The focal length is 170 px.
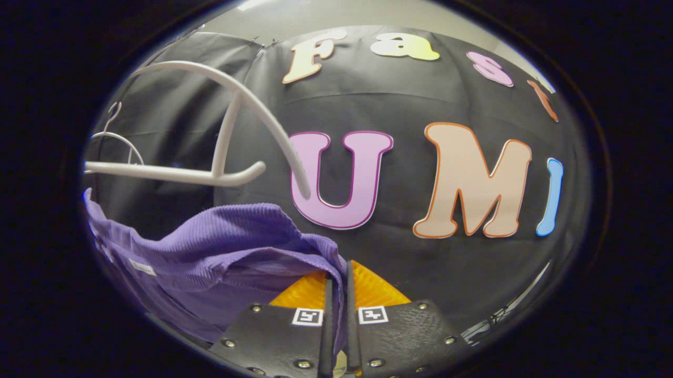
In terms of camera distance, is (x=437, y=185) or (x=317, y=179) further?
(x=317, y=179)

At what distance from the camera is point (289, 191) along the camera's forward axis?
47.2 cm

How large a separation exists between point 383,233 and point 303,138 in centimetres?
35.5

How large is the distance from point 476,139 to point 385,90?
10.62 inches

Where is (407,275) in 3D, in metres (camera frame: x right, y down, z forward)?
(0.185, 0.246, 0.365)

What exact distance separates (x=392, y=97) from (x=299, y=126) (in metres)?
0.276

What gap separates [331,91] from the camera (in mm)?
408

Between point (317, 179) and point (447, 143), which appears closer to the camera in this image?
point (447, 143)

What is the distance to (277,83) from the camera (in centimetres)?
48.7

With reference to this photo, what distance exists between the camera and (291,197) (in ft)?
1.542

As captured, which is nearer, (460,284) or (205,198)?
(460,284)

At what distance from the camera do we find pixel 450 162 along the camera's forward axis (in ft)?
0.976

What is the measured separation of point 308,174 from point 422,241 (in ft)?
1.158

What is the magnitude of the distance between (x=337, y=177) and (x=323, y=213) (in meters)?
0.113

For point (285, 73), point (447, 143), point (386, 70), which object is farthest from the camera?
point (285, 73)

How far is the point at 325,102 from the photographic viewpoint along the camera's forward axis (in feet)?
1.363

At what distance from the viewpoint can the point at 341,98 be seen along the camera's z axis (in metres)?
0.397

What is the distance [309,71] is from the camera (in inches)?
17.14

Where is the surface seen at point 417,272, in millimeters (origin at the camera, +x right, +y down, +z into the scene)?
(209, 234, 356)

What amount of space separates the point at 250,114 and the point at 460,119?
673 mm

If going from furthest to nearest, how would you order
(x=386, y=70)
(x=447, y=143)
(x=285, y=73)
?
(x=285, y=73) → (x=386, y=70) → (x=447, y=143)

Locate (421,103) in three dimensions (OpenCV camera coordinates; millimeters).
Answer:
(208, -254, 322)

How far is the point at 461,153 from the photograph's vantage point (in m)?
0.284
